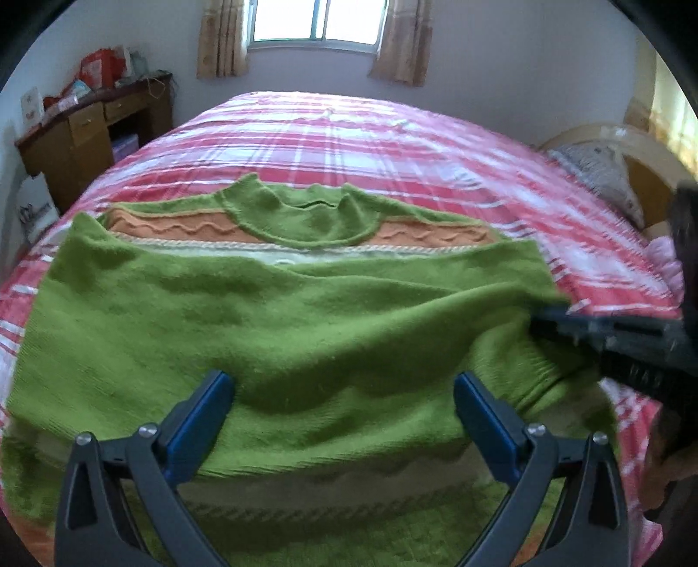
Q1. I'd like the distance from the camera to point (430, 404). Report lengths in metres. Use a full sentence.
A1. The estimated depth of point (430, 404) from the camera is 0.110m.

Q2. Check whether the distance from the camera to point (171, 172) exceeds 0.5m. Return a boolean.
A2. false

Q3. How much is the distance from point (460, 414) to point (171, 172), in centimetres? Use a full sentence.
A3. Going straight from point (460, 414) to point (171, 172) covers 35.5cm.

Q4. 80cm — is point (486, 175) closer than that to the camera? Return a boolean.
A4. true

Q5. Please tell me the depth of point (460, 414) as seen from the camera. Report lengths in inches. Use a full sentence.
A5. The distance between the lens and point (460, 414) is 3.8in.

